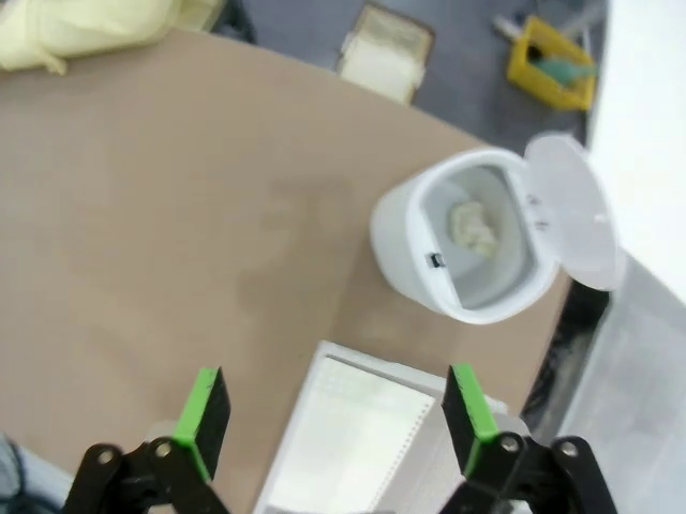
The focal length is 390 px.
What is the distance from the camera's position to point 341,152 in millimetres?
404

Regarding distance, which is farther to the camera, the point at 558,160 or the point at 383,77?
the point at 383,77

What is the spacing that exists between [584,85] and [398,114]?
140.8cm

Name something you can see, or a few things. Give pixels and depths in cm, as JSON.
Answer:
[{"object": "bin", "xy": [399, 247], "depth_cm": 31.3}, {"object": "crumpled wad", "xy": [475, 227], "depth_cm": 39.9}]

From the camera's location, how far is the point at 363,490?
17.05 inches

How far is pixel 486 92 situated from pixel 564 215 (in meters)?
1.333

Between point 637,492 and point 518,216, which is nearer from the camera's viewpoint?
point 518,216

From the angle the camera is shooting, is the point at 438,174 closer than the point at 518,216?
Yes

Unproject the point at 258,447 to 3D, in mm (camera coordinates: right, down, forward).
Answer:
(-100, 209, 413)

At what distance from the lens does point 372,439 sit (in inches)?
16.90

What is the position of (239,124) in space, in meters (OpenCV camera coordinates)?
(-0.112, -0.152, 0.385)

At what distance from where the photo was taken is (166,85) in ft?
1.209

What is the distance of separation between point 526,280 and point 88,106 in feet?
1.644

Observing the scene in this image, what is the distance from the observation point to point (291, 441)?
41.1cm

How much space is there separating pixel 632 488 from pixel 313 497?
125.1cm

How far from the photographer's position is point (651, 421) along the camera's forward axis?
3.164ft

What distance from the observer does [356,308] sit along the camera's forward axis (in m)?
0.418

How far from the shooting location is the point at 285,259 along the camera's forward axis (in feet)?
1.324
